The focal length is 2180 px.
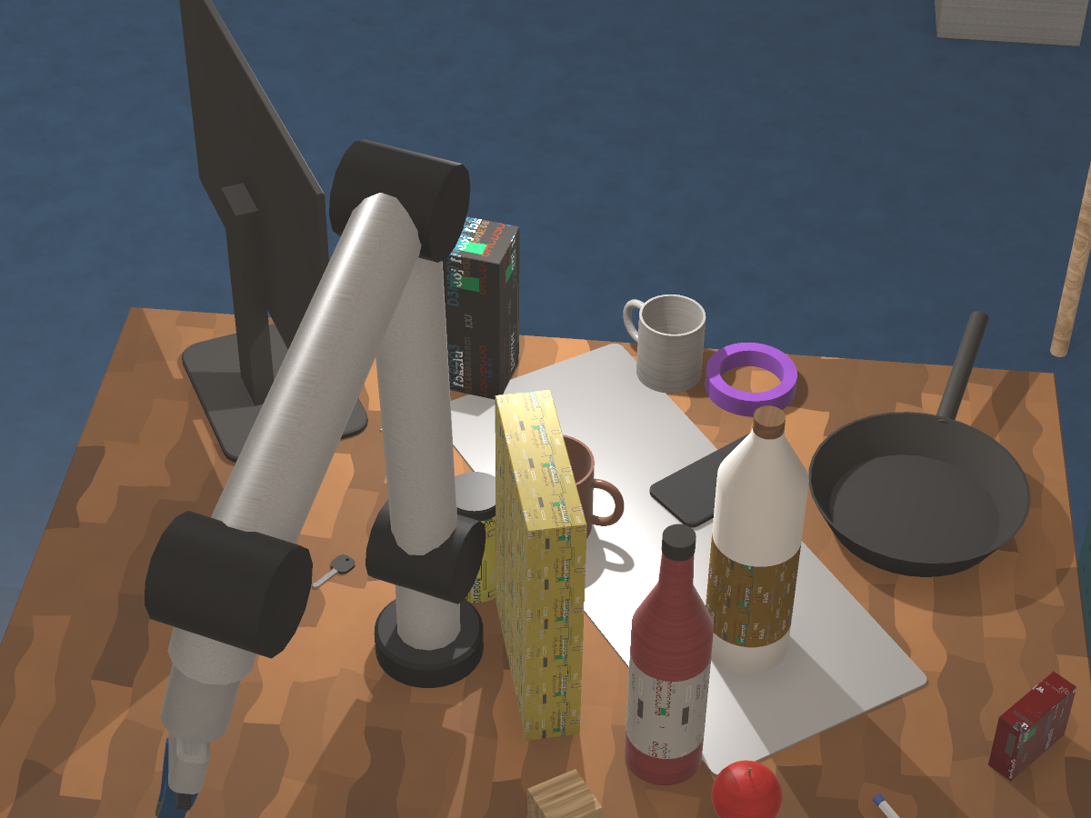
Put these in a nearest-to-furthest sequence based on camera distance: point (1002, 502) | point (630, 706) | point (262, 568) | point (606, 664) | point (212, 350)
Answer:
1. point (262, 568)
2. point (630, 706)
3. point (606, 664)
4. point (1002, 502)
5. point (212, 350)

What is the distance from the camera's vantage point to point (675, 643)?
197.5cm

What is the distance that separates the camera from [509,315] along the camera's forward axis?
2.483 metres

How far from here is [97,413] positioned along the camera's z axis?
250.1cm

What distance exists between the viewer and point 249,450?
162.2cm

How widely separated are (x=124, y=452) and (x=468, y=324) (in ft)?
1.360

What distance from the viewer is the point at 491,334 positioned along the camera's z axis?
2.460 m

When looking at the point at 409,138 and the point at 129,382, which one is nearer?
the point at 129,382

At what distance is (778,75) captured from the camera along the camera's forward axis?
420.5cm

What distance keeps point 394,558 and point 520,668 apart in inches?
6.47

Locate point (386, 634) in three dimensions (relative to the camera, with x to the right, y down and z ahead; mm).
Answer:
(-160, 229, 2201)

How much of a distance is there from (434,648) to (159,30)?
2.425m

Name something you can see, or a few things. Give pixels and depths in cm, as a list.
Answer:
- box (539, 563): 198.3 cm

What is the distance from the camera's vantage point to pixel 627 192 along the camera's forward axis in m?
3.910

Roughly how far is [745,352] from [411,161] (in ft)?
2.791

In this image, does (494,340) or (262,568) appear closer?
(262,568)

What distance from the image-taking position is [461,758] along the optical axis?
2.127m

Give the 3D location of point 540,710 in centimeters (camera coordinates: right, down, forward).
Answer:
(-0.5, 29.3, 211.7)
